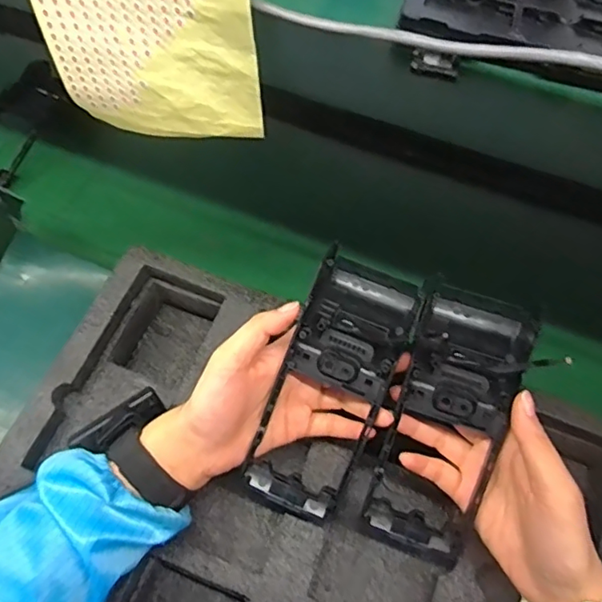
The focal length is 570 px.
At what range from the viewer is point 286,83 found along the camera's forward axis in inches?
36.33

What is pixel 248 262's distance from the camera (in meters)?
0.61

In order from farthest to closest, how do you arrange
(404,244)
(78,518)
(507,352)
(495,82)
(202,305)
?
(495,82), (404,244), (202,305), (507,352), (78,518)

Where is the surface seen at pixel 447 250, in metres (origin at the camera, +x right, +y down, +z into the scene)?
(0.176, -0.061, 0.677)

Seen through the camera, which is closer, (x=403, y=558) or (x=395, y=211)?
(x=403, y=558)

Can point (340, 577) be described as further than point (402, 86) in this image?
No

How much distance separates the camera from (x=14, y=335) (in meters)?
0.56

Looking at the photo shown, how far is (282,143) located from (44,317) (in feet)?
1.21

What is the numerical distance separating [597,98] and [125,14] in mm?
747

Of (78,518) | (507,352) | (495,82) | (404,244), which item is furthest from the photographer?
(495,82)

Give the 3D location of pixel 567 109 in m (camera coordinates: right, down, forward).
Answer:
(0.406, -0.291, 0.861)

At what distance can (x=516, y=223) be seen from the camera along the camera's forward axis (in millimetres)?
648

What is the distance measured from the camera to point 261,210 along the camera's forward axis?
75.9 cm

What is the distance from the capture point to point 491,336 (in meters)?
0.41

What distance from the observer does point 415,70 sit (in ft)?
2.63

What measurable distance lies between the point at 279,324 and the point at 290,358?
28mm

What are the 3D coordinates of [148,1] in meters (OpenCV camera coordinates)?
(-0.081, -0.160, 0.303)

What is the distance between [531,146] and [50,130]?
72.9cm

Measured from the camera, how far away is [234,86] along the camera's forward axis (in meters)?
0.34

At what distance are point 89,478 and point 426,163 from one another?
53.6 cm

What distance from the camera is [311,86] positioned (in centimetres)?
92.4

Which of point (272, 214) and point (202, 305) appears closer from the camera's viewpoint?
point (202, 305)

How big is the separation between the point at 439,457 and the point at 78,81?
34.4 cm
